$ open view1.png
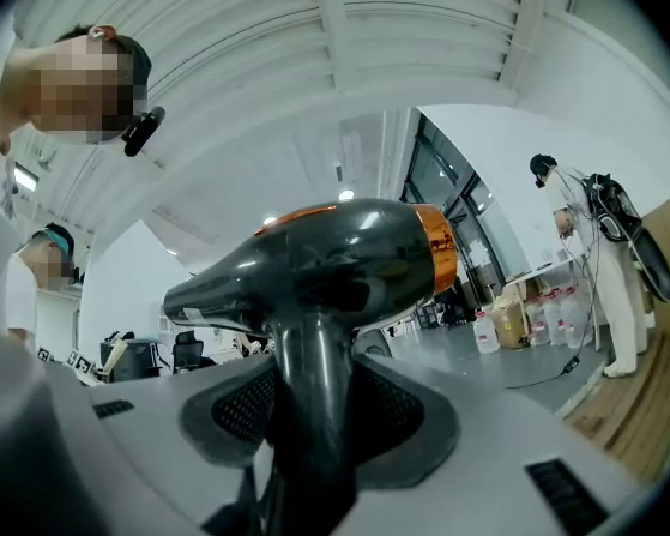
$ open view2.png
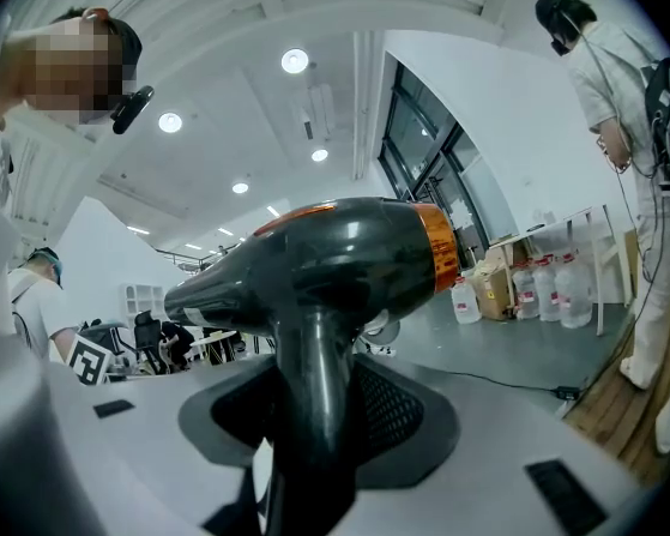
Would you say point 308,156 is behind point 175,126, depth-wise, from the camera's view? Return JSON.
{"result": true}
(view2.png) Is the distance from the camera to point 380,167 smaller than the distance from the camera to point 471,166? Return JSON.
{"result": false}
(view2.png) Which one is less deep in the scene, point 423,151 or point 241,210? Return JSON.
{"result": "point 423,151"}
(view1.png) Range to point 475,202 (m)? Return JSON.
{"result_m": 3.04}
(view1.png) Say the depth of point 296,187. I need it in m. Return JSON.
{"result_m": 6.02}
